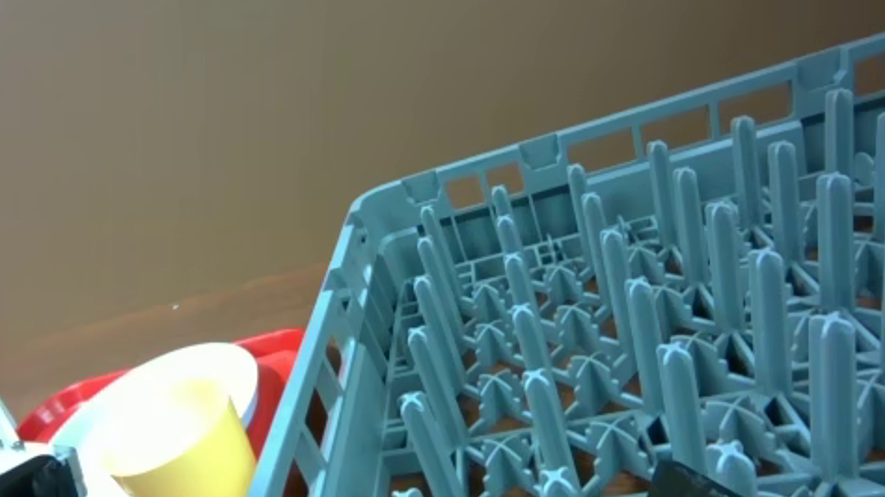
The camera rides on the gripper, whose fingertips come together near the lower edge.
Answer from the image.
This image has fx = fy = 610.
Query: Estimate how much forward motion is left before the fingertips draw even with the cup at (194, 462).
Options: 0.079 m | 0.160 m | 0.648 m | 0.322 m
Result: 0.160 m
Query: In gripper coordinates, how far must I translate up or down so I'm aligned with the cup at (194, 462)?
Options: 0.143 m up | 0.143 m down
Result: 0.143 m down
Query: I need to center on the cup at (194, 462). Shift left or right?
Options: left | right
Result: left
